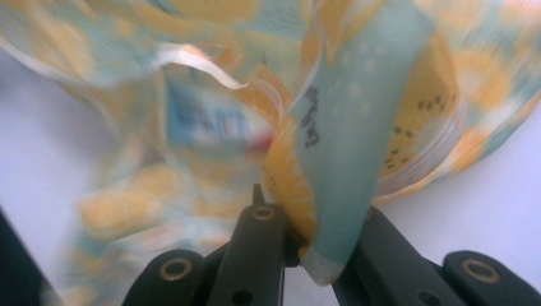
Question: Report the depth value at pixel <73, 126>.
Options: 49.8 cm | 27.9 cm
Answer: 27.9 cm

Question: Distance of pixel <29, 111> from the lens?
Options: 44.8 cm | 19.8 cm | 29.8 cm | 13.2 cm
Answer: 29.8 cm

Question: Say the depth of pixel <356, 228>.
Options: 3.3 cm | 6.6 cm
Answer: 6.6 cm

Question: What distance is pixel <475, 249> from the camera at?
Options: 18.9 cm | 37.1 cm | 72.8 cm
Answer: 18.9 cm

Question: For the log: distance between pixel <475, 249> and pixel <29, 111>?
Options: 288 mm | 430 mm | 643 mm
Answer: 430 mm

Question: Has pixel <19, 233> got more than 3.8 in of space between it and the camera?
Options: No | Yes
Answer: Yes

